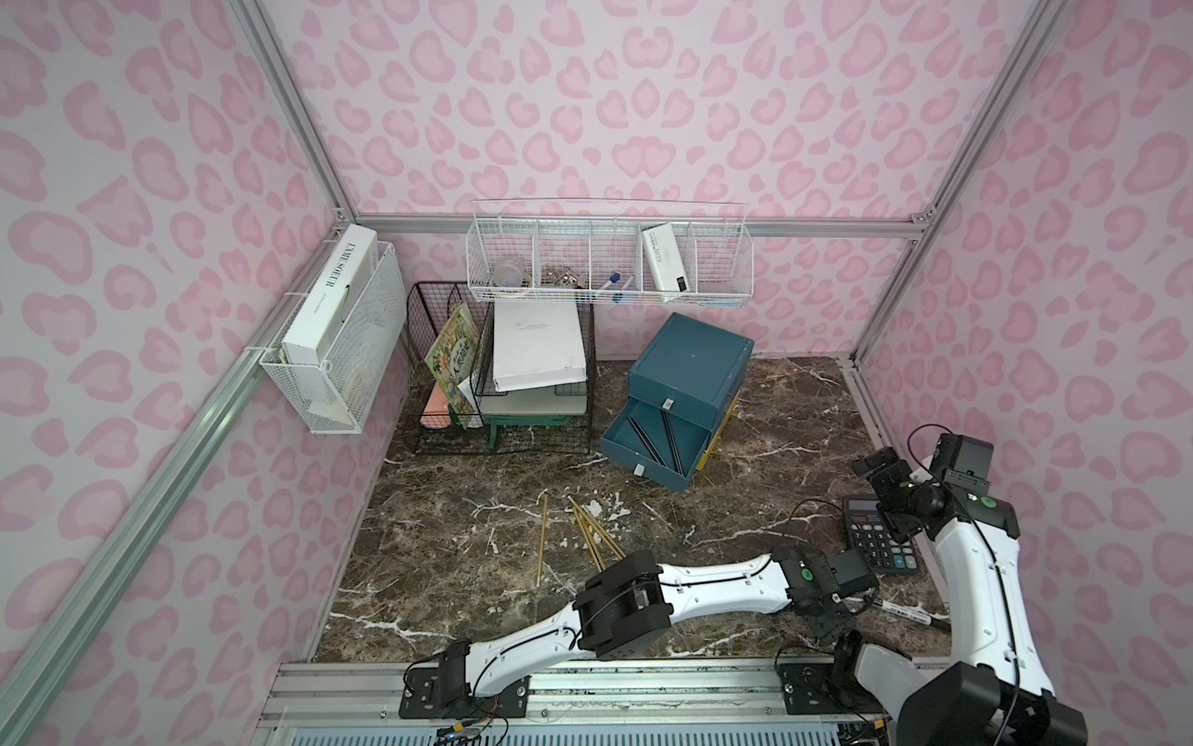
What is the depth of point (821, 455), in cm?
104.0
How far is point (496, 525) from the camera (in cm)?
93.8
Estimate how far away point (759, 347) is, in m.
1.243
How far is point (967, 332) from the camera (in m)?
0.914
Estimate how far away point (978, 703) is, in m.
0.385
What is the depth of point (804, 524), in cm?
93.6
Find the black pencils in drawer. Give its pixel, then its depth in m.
(651, 449), 0.951 m
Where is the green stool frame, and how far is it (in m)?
(493, 421), 0.977 m
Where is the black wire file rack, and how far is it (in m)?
(484, 376), 0.949 m
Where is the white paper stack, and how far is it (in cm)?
(538, 347), 90.7 cm
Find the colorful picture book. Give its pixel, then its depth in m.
(450, 359), 1.000 m
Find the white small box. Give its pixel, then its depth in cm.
(660, 240), 92.6 cm
